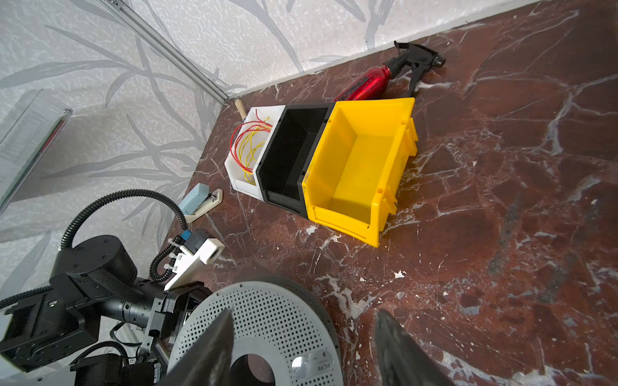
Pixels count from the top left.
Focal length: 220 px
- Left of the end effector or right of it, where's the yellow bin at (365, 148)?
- right
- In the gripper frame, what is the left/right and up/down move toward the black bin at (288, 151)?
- 0.021 metres to the left, 0.042 metres down
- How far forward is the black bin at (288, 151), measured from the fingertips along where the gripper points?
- 0.378 metres
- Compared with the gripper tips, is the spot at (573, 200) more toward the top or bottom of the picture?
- top
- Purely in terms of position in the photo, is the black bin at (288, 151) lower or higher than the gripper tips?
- higher
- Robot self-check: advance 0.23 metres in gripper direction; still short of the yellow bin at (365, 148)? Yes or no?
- yes
